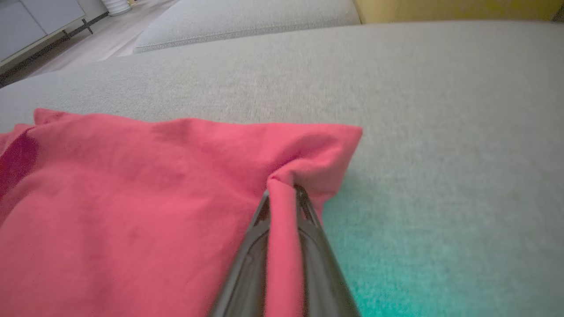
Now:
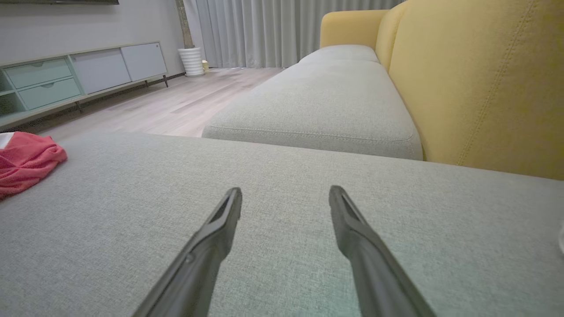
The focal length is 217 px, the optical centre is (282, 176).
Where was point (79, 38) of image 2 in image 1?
out of view
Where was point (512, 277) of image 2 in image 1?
[397, 77]
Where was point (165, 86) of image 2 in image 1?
[90, 33]
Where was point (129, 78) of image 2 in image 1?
[43, 32]
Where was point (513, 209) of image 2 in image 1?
[416, 37]
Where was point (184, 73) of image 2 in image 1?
[107, 12]
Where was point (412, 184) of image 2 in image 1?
[327, 37]
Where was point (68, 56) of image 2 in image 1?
out of view
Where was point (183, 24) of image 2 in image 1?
out of view
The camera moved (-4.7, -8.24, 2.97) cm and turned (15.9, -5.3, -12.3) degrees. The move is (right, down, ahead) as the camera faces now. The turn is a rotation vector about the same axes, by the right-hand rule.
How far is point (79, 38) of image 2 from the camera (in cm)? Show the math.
Same point in image 1: out of view, so can't triangulate
Depth ≈ 197.2 cm
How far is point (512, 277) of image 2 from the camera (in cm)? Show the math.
Same point in image 1: (397, 77)
Lens distortion: too large to triangulate
Depth ≈ 14.9 cm
